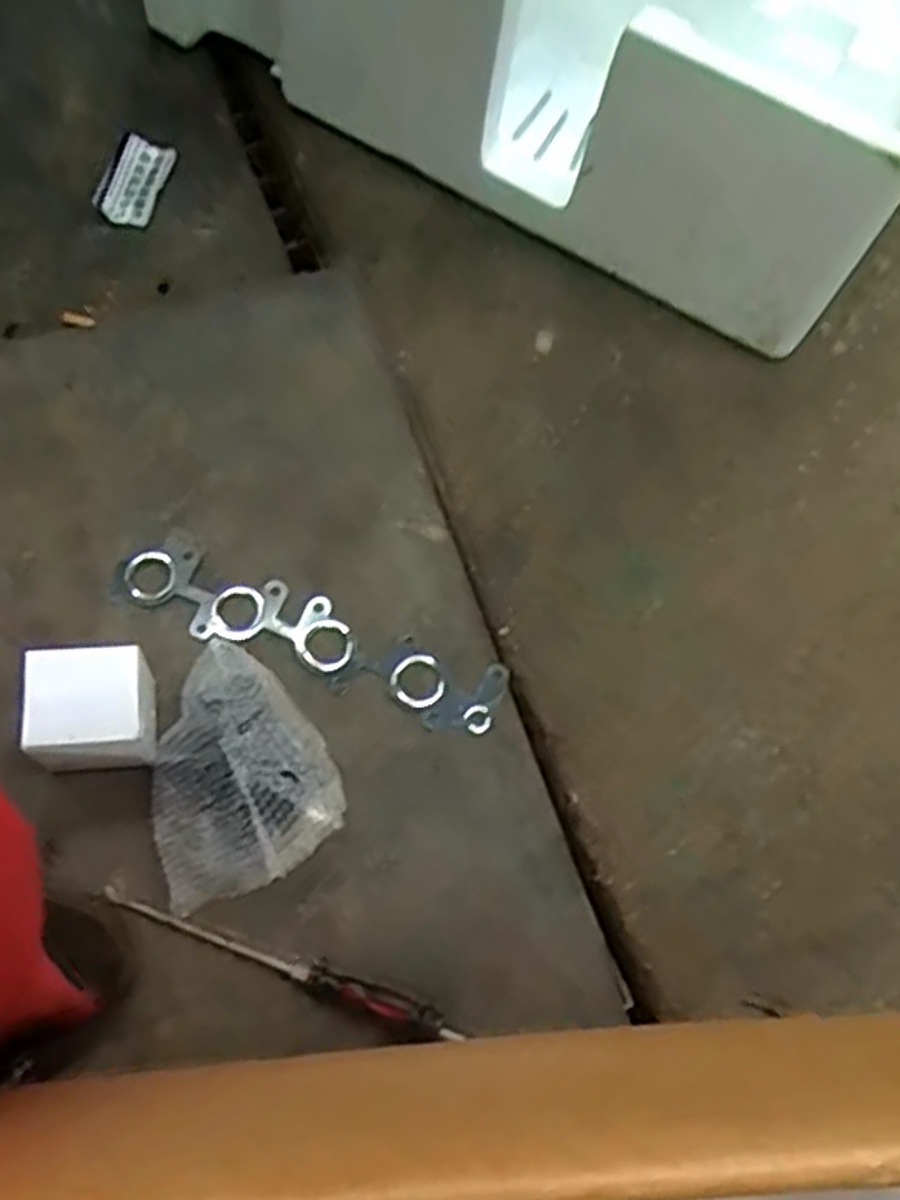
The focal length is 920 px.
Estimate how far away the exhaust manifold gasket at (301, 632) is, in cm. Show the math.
Edge pixels: (122, 564), (497, 708)
True size: about 31.3 cm
Size in the image = sqrt((497 - 122)^2 + (708 - 564)^2) = 402 px
Distance from the camera = focal length * true size / size in the image = 920 * 31.3 / 402 = 71.6 cm
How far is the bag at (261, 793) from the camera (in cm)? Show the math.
Edge pixels: (217, 640), (217, 901)
True size: about 18.3 cm
Size in the image = 901 - 640 = 261 px
Distance from the camera = focal length * true size / size in the image = 920 * 18.3 / 261 = 64.5 cm
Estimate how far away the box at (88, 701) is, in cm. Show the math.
Edge pixels: (21, 707), (156, 707)
True size: about 9.6 cm
Size in the image = 156 - 21 = 135 px
Distance from the camera = focal length * true size / size in the image = 920 * 9.6 / 135 = 65.4 cm
